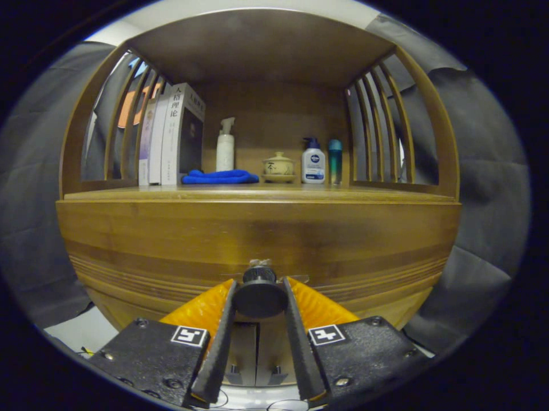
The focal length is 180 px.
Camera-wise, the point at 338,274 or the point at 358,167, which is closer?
point at 338,274

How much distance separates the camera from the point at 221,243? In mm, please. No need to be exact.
135

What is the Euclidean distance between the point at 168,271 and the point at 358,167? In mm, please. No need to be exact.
489

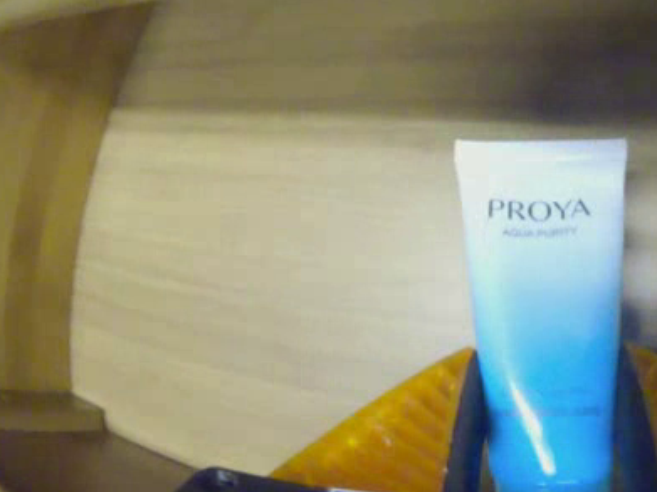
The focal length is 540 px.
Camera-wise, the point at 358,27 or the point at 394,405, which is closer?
point at 394,405

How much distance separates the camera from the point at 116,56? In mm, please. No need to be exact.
281

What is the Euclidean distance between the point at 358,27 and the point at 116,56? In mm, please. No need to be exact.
153

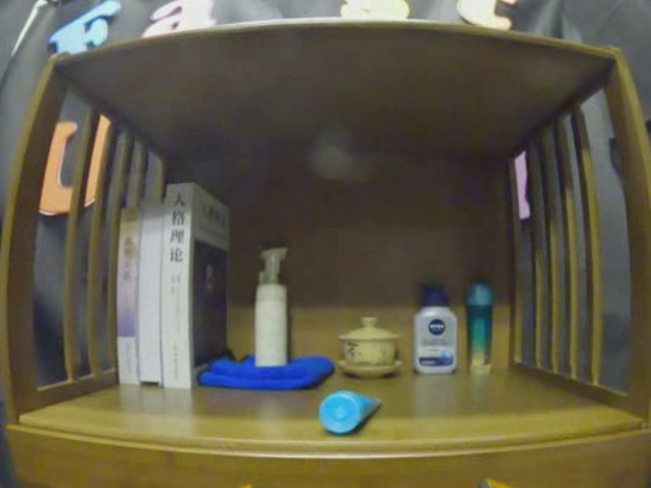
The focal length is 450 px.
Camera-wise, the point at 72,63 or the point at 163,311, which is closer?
point at 72,63

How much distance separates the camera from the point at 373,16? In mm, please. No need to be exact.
1194

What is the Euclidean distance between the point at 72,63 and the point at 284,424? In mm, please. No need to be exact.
444

